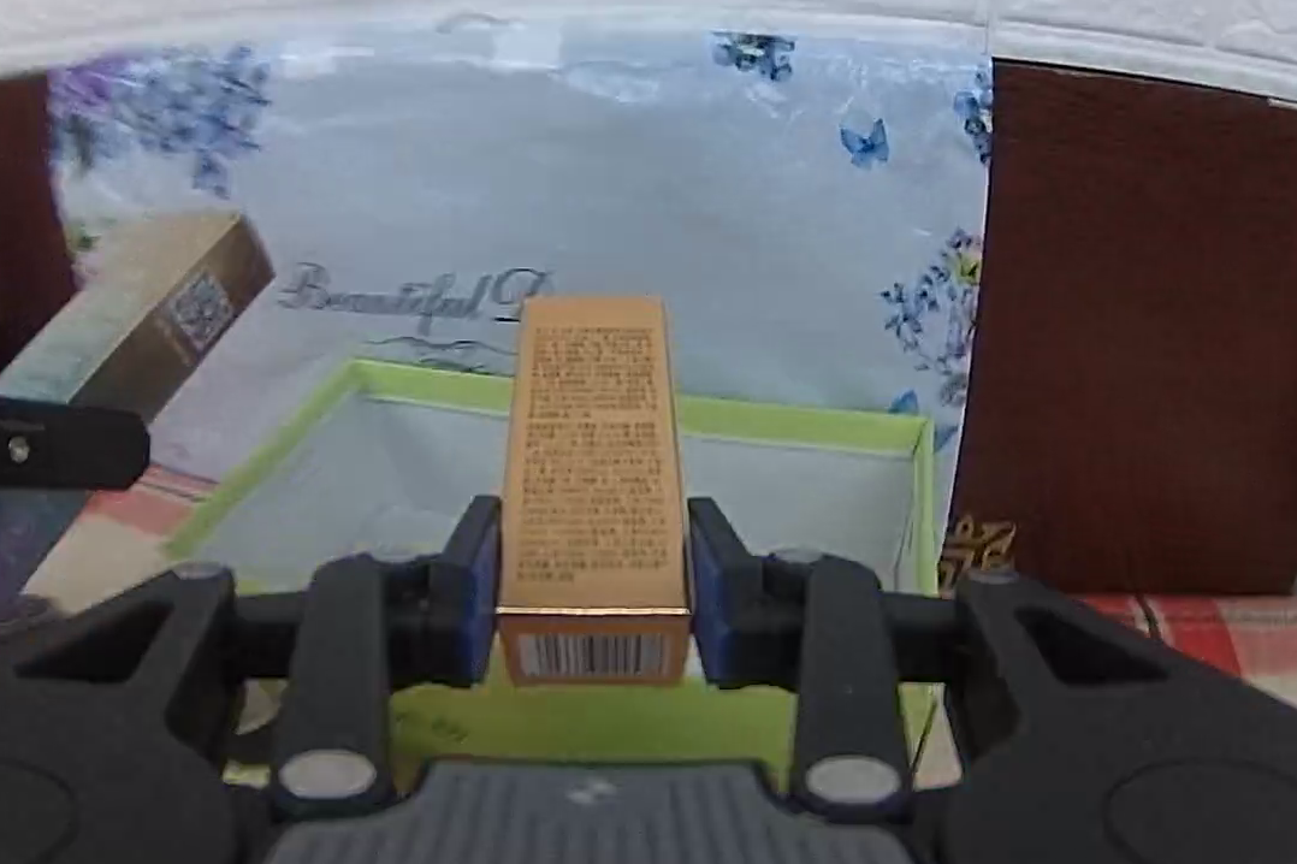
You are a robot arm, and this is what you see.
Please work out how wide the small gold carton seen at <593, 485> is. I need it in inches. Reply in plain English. A gripper closing on the small gold carton seen at <593, 485> needs an opening of about 1.1 inches.
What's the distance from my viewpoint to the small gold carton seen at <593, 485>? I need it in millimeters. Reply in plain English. Measured from the camera, the small gold carton seen at <593, 485> is 137 millimeters away.
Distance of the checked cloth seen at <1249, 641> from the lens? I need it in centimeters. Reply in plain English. Measured from the camera, the checked cloth seen at <1249, 641> is 31.0 centimeters away.
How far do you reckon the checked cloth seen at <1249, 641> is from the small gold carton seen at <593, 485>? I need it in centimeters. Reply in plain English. In the real scene, the checked cloth seen at <1249, 641> and the small gold carton seen at <593, 485> are separated by 37.7 centimeters, point to point.
